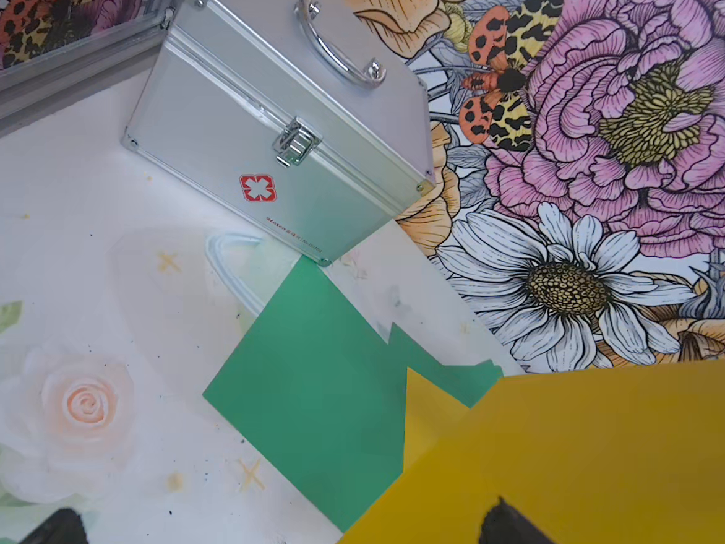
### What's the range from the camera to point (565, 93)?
Looks like 51.8 centimetres.

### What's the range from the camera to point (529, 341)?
Looks like 72.7 centimetres.

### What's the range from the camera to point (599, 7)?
Looks like 46.8 centimetres.

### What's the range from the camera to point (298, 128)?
Looks like 34.5 centimetres.

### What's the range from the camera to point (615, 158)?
Looks like 54.3 centimetres.

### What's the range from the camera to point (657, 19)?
Looks like 46.5 centimetres.

